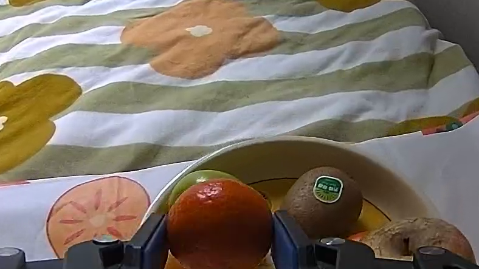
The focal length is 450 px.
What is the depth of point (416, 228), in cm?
21.3
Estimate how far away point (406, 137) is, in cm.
38.0
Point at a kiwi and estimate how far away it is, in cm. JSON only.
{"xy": [321, 215], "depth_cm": 27.3}
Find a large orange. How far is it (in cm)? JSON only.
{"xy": [220, 224], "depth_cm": 13.2}
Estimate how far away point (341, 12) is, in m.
0.885
